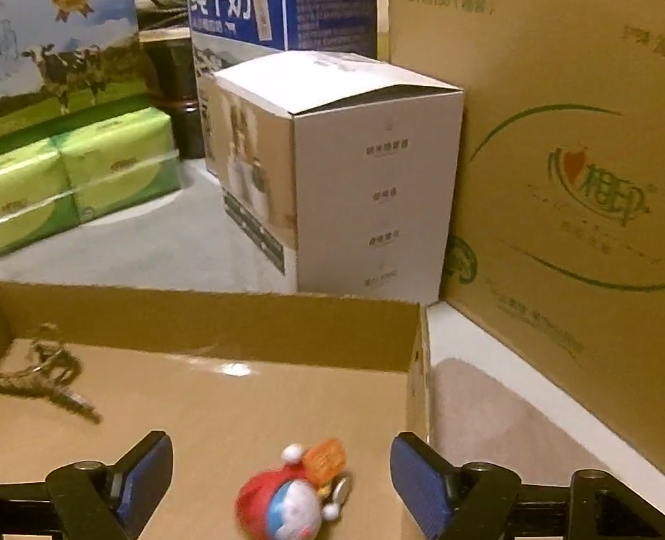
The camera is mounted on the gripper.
- Is the distance from the camera to the white carton at column 373, row 187 greater than the distance to the large brown shipping box at column 627, row 187?
- Yep
- From where this photo was taken, how far away is the point at column 89, row 528?
- ~6 cm
- Could you estimate how far the point at column 603, row 163 is from the camera?
- ~26 cm
- closest to cam between the point at column 541, row 505 and the point at column 101, row 423?
- The point at column 541, row 505
